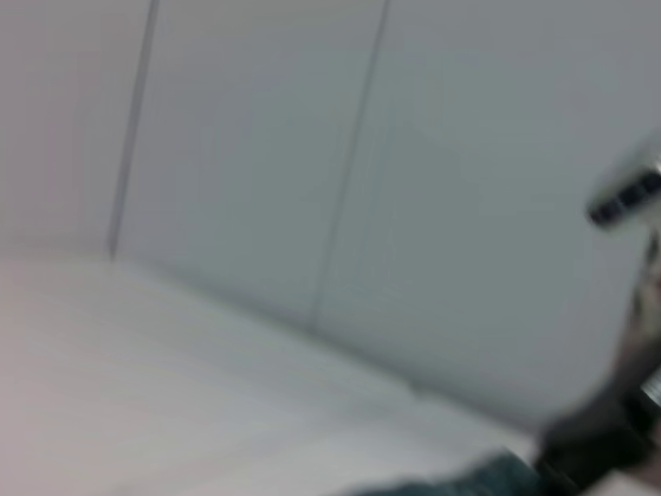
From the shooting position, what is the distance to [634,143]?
0.78 m

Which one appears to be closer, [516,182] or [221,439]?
[221,439]

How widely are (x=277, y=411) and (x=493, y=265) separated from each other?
1.105ft

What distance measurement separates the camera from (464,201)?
2.833 ft

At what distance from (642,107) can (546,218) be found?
5.94 inches

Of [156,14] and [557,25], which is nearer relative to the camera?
[557,25]

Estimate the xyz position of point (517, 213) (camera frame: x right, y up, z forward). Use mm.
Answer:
(215, 40, 838)

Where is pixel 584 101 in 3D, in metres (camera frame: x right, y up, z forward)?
(0.276, 0.159, 0.797)

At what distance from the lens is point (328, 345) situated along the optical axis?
939mm

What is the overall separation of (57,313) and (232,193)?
315 millimetres

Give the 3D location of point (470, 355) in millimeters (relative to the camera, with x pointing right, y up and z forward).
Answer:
(169, -130, 873)

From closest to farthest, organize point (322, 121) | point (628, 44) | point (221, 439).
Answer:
1. point (221, 439)
2. point (628, 44)
3. point (322, 121)

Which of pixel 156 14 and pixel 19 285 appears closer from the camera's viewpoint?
pixel 19 285

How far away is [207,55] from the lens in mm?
997

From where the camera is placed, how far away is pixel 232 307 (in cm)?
97.8

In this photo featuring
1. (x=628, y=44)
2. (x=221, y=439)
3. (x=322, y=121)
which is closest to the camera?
(x=221, y=439)

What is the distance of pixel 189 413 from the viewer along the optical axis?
23.92 inches

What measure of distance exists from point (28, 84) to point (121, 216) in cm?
23.5

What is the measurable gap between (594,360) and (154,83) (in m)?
0.69

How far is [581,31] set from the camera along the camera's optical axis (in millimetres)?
793

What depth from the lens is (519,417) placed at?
0.85 meters

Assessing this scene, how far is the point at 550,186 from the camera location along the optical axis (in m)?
0.82

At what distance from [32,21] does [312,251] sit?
0.45 metres
